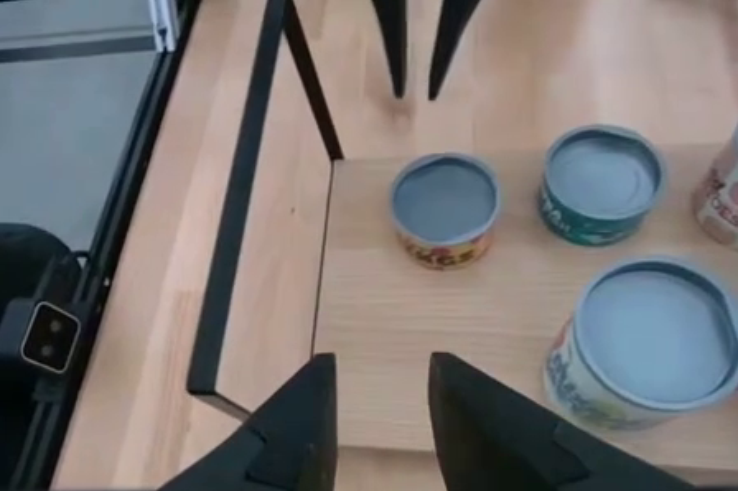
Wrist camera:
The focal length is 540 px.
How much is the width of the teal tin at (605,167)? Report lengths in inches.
2.5 inches wide.
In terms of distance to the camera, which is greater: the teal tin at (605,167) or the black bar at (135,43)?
I'd go with the black bar.
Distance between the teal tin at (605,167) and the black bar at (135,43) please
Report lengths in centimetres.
That's roughly 56.9 centimetres.
